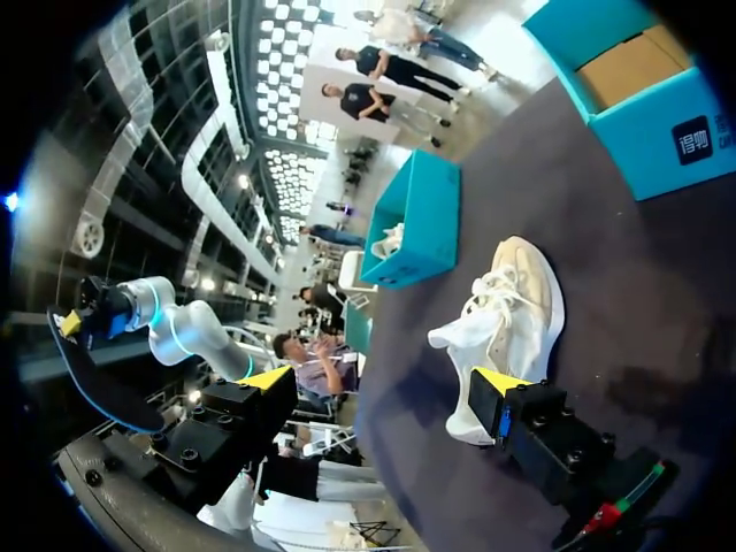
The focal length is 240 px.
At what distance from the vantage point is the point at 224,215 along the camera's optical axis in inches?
202.97

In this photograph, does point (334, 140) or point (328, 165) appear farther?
point (328, 165)

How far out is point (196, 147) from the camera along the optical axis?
3.302 m

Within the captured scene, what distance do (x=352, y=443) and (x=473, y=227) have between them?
3.762m

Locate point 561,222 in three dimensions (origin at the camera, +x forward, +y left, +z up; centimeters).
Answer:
(27.1, -25.5, 8.6)

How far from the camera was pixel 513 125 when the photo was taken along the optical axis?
1.271 feet

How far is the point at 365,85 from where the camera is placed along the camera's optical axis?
92.86 inches

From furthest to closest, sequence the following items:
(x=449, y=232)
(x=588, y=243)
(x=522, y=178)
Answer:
1. (x=449, y=232)
2. (x=522, y=178)
3. (x=588, y=243)

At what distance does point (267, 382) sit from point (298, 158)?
7330 mm

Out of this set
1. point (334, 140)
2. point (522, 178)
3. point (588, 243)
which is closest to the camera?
point (588, 243)

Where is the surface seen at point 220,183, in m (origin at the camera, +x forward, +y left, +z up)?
(4.733, 4.147, 2.516)

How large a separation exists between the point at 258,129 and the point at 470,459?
7.569m

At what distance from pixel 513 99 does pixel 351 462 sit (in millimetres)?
4818

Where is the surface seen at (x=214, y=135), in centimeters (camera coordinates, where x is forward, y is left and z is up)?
(368.8, 382.0, 332.8)

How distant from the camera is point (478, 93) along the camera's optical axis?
6.617 feet

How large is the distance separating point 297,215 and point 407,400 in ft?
24.543

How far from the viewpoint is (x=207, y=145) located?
143.39 inches

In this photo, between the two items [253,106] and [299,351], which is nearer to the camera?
[299,351]

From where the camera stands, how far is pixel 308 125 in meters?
5.163

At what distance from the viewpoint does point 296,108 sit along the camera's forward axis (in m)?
4.639

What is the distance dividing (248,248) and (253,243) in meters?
0.354

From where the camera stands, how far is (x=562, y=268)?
0.861 ft

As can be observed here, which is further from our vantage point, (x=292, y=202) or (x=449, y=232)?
(x=292, y=202)
